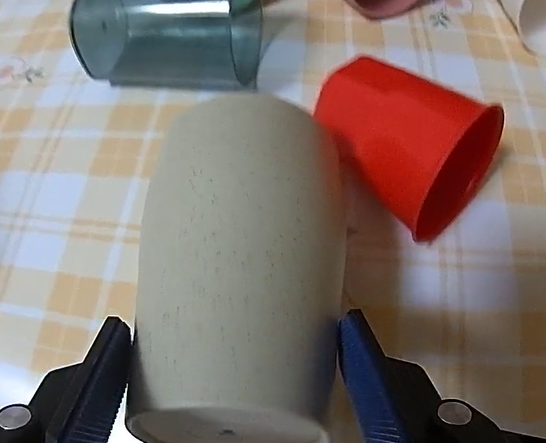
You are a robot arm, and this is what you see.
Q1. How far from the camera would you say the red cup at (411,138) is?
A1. 15.8 centimetres

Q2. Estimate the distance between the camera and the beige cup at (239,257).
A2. 10.8 centimetres

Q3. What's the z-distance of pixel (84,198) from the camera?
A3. 21.9 centimetres

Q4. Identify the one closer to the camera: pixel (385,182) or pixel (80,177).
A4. pixel (385,182)

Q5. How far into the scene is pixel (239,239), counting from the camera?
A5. 11.0 centimetres

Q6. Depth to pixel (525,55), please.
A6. 25.6 centimetres

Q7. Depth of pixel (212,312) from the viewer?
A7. 10.1 centimetres

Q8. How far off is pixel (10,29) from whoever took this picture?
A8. 30.2 centimetres

